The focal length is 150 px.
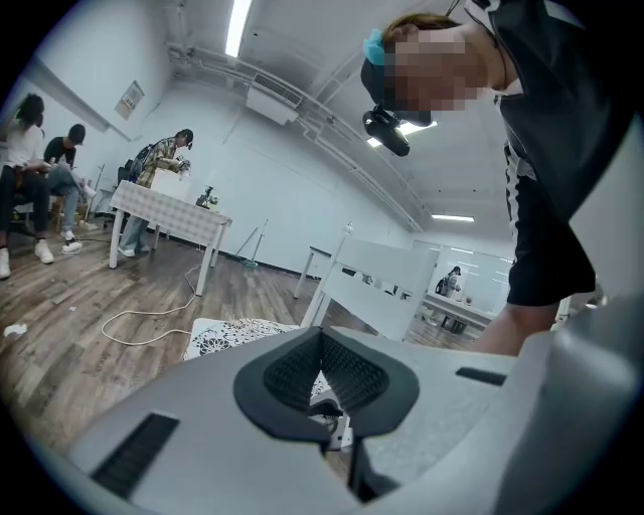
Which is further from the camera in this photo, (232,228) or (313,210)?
(313,210)

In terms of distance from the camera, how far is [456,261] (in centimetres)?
393.6

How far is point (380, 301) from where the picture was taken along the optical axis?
15.12 inches

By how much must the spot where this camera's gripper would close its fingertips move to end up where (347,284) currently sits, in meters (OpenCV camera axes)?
(0.084, 0.045, 0.383)

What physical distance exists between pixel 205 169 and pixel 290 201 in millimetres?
1768

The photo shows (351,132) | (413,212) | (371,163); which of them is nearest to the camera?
(351,132)

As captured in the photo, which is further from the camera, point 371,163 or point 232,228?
point 371,163

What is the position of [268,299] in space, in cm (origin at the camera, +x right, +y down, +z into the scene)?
(-61.7, 53.8, 172.8)

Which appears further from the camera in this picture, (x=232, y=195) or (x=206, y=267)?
(x=232, y=195)

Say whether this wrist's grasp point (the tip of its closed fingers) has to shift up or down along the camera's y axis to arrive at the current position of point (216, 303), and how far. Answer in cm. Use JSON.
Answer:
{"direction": "down", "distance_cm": 38.8}

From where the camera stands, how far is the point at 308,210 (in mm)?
3332

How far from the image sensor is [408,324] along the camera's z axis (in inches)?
12.13

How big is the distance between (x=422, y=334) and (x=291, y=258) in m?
3.06

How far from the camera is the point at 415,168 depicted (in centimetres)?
343.7

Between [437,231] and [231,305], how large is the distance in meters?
6.24

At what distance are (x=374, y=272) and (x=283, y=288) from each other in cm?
209.0

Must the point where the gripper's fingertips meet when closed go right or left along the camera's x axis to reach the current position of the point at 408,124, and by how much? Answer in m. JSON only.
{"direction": "right", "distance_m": 1.227}

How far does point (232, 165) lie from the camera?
7.841ft

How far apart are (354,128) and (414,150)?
1.49 m

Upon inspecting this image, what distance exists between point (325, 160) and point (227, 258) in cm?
303.8

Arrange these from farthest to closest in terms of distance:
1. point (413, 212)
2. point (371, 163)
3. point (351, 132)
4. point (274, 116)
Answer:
point (413, 212) → point (371, 163) → point (351, 132) → point (274, 116)

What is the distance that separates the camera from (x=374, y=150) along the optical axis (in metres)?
2.52

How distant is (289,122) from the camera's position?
2.65 meters

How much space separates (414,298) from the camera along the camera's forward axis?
12.53 inches

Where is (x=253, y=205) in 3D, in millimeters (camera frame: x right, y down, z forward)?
(-1301, -952, 2760)

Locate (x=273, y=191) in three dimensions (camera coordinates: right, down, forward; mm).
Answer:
(-943, -1273, 2883)

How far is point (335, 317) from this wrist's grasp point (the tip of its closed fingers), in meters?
1.98
